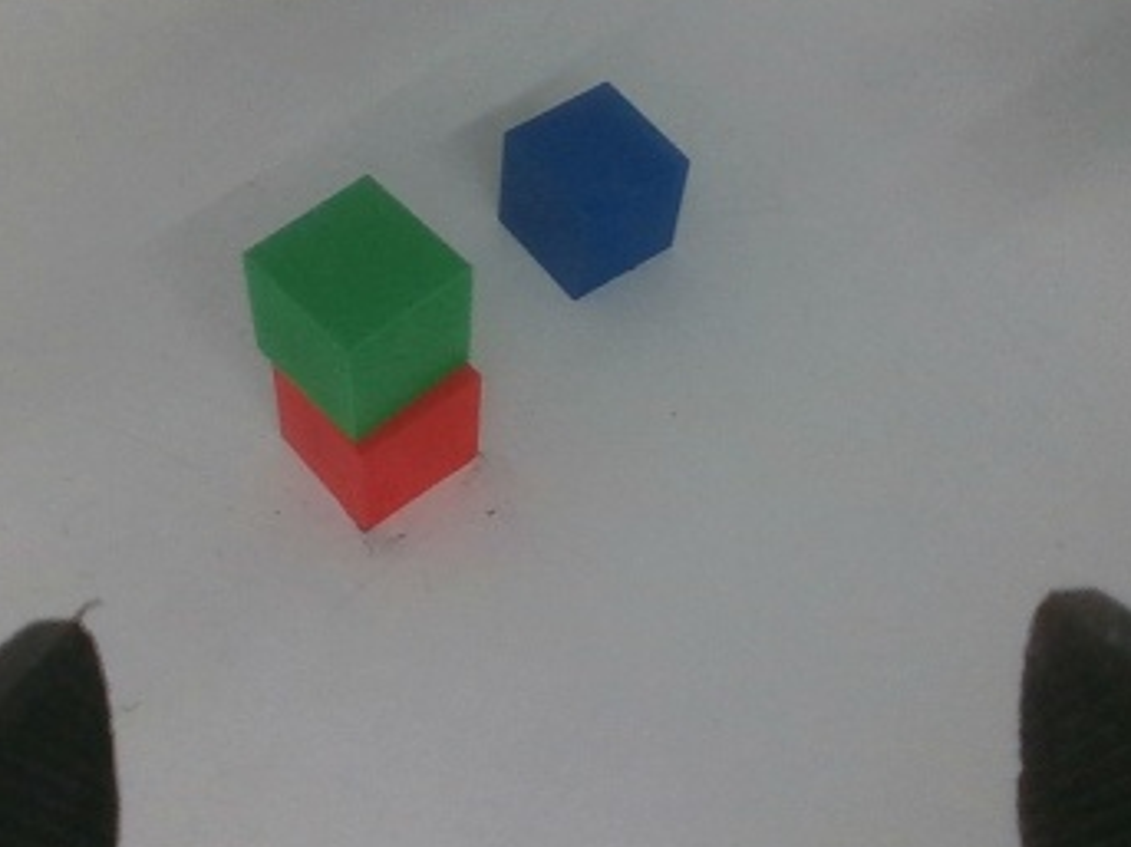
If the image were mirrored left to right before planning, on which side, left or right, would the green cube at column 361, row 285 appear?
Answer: right
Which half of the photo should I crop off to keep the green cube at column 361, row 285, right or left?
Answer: right
